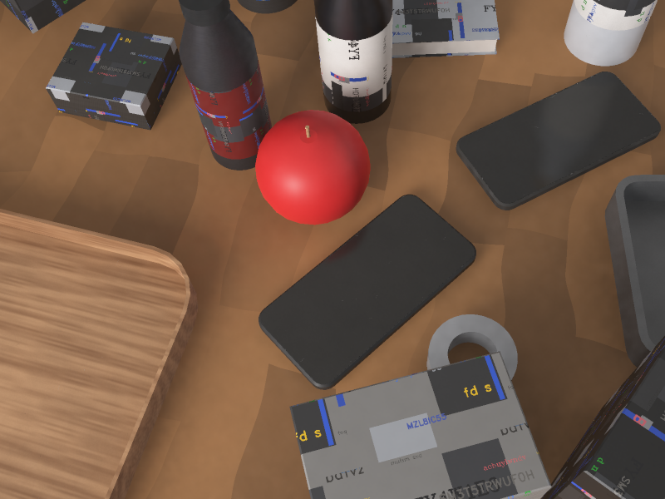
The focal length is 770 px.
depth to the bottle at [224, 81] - 50.3 centimetres
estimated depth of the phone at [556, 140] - 58.0 centimetres
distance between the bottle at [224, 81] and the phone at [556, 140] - 25.3 centimetres
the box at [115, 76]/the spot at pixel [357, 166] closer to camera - the spot at pixel [357, 166]
